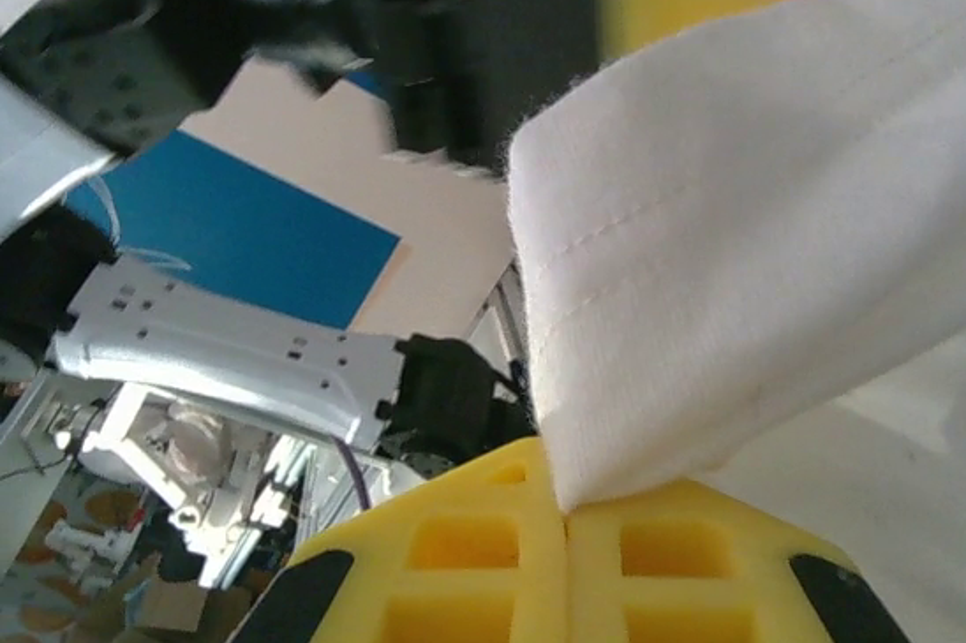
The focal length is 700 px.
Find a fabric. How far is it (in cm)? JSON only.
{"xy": [794, 192], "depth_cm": 7.7}
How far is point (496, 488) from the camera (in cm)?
7.6
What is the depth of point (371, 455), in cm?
44.3
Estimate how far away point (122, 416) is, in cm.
89.3
